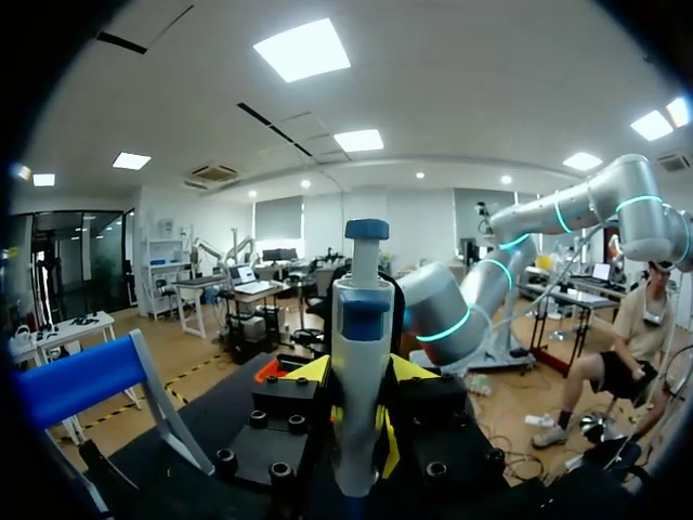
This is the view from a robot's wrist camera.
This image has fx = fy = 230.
> Please compare the surface at (468, 112) and the surface at (447, 306) and say which is nearer to the camera.
The surface at (447, 306).
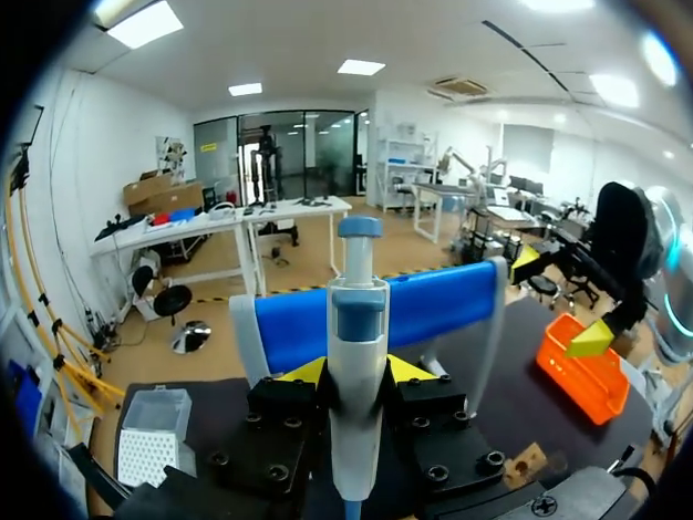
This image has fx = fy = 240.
> Please compare the surface at (178, 264) and the pipette at (357, 314) and say which is nearer to the camera.
The pipette at (357, 314).
